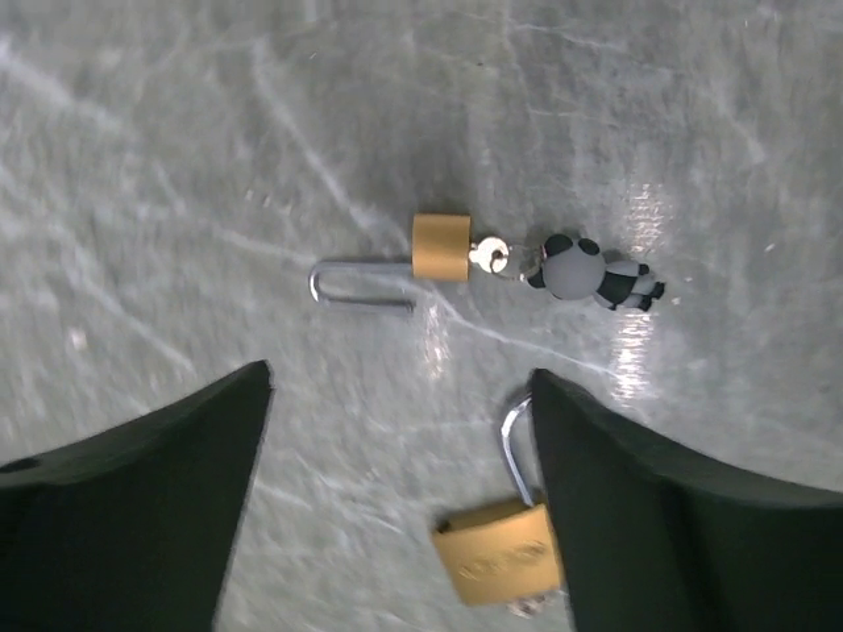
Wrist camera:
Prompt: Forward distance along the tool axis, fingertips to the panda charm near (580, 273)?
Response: around 7.5 centimeters

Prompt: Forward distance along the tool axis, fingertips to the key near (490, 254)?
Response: around 9.1 centimeters

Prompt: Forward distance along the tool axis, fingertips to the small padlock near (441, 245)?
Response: around 9.0 centimeters

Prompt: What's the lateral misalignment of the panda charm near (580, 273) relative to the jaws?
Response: right: 7.4 centimeters

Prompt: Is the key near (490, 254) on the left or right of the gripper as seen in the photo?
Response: right

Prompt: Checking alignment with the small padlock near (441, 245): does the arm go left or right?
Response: right

